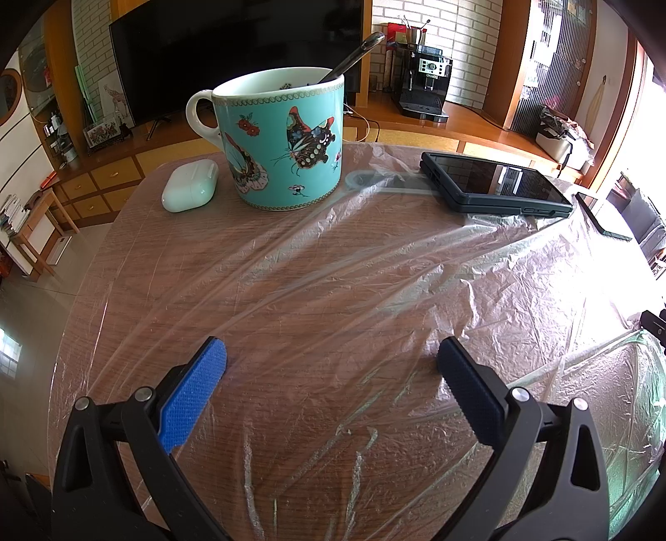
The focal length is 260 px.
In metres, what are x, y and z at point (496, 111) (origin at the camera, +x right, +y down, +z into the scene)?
(0.989, -0.958, 1.060)

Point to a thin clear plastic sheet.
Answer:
[375,266]

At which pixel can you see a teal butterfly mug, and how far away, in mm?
[283, 142], 125 mm

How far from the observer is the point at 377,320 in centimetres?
12.1

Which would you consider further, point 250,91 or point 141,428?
point 250,91

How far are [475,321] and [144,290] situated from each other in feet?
0.64

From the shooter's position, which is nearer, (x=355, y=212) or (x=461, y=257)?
(x=461, y=257)

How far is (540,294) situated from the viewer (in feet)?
0.42

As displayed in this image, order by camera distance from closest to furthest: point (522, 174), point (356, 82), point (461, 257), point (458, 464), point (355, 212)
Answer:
point (458, 464) < point (461, 257) < point (355, 212) < point (522, 174) < point (356, 82)

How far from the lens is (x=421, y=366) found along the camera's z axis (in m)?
0.11

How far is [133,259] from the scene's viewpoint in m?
0.14

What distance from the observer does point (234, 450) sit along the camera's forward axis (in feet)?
0.28

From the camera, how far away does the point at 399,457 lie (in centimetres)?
8.3

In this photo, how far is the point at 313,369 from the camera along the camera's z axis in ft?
0.35

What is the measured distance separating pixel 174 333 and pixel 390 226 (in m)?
0.14

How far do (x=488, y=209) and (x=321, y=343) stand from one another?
15.2 centimetres

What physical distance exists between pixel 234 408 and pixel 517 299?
6.52 inches

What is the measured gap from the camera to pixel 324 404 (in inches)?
3.86

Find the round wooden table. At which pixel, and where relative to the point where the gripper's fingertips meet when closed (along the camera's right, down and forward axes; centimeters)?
(137, 233), offset (-15.1, -6.5, 2.7)

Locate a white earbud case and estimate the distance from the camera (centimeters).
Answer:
[190,190], 16.2 centimeters

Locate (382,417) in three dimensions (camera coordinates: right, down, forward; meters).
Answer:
(0.022, 0.061, 0.094)
